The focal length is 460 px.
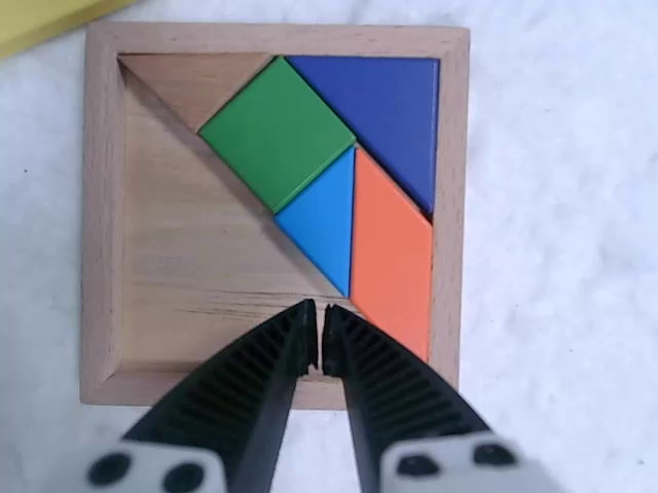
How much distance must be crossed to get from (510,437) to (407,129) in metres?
0.10

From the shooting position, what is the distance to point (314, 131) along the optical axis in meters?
0.14

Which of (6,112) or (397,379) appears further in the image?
(6,112)

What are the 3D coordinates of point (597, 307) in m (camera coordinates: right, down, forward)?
(0.084, 0.020, 0.152)

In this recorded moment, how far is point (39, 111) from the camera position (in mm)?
151

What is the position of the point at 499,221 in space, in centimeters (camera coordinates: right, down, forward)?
(5.2, -0.8, 15.2)

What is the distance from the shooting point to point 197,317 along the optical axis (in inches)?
5.91

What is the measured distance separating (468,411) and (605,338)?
8.9 centimetres

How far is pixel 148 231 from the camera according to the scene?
150 mm

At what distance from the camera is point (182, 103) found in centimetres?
14.3

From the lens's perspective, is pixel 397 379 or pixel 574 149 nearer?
pixel 397 379

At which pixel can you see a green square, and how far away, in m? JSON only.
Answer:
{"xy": [279, 127], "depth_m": 0.141}

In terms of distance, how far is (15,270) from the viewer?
15.2 cm

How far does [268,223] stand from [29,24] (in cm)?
9.6

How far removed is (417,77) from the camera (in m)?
0.14

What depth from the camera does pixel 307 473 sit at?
15.2cm
